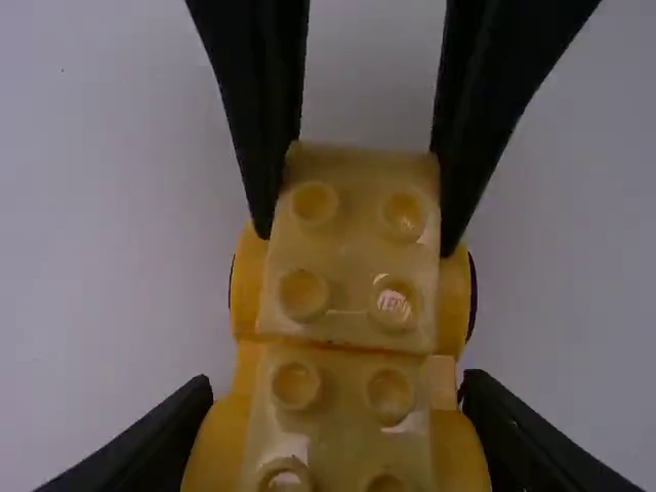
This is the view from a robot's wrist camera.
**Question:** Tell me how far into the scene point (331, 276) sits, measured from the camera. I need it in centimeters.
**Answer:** 7.0

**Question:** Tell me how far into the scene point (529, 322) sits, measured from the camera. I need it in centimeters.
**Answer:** 11.6

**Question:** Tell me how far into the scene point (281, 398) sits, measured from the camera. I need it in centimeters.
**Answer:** 6.5

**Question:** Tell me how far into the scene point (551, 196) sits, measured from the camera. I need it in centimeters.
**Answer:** 14.0

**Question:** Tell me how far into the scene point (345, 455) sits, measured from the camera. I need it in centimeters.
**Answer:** 6.2

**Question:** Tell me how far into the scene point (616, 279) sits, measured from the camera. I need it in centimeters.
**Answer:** 12.3

